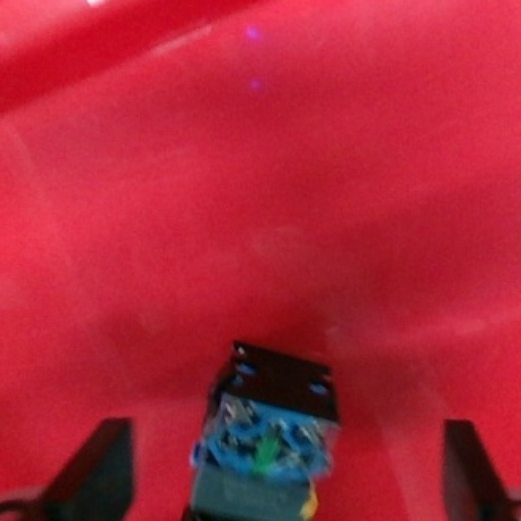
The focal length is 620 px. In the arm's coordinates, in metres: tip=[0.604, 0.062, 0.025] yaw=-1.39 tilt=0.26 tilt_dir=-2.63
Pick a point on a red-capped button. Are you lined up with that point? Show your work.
Red-capped button: at (267, 445)
Spot straight below the gripper: (288, 434)
Error right in the image ≈ -0.007 m
Error up in the image ≈ -0.003 m
Image right, in the arm's axes = (cos(yaw), sin(yaw)) = (cos(-1.39), sin(-1.39)) = (0.180, -0.984)
Image up, in the arm's axes = (-sin(yaw), cos(yaw)) = (0.984, 0.180)
Move = error right × image right + error up × image up = -0.007 × (0.180, -0.984) + (-0.003) × (0.984, 0.180) = (-0.004, 0.006) m
Target = tip + move = (0.604, 0.062) + (-0.004, 0.006) = (0.600, 0.068) m
Distance to move = √((-0.004)² + 0.006²) = 0.007 m
Lined up (within 0.02 m)? 0.007 < 0.02, so yes
